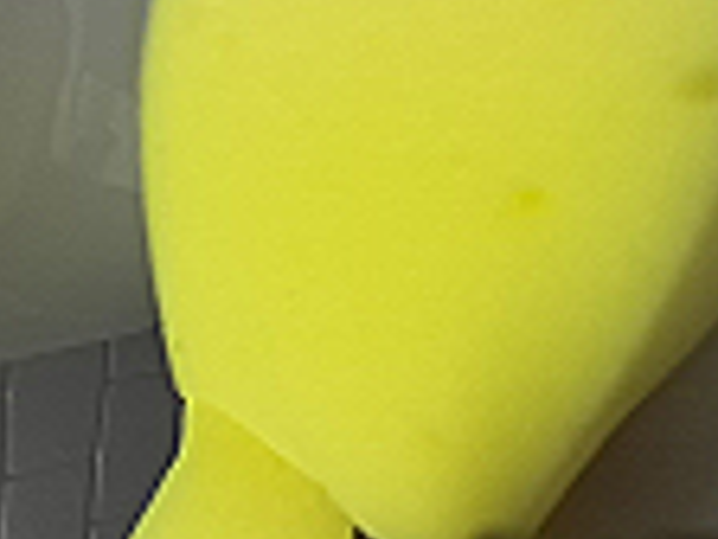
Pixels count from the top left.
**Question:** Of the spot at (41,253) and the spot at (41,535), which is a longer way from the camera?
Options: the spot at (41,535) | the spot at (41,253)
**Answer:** the spot at (41,535)

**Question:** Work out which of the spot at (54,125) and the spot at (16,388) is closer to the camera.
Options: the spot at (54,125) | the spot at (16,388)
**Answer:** the spot at (54,125)

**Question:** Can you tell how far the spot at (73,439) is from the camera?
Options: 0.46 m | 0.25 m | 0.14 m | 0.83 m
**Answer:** 0.46 m

